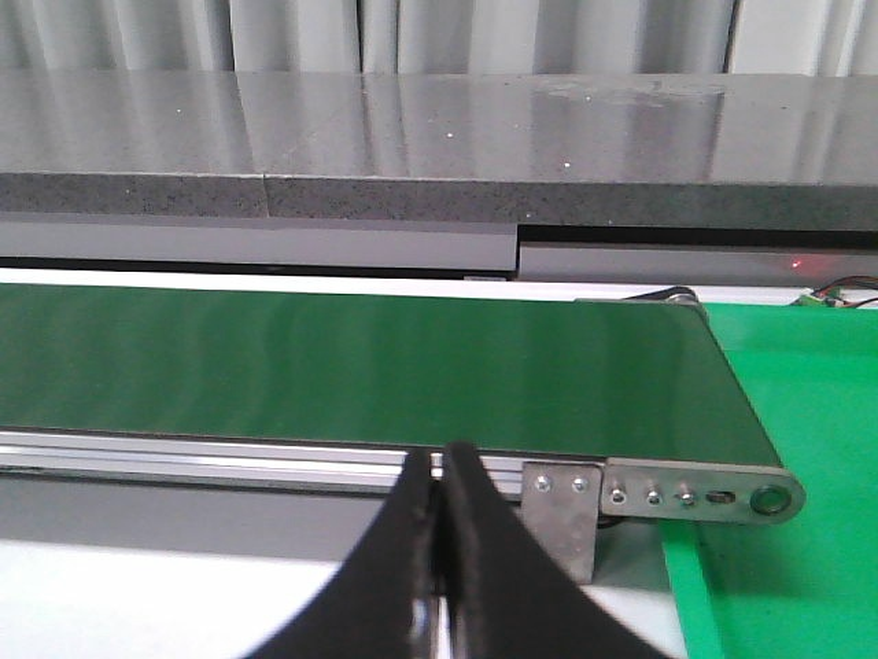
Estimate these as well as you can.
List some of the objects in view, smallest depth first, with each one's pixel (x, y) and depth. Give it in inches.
green conveyor belt: [805, 586]; 11.9 in
black cable: [604, 522]; 12.0 in
green conveyor belt: [622, 379]; 13.4 in

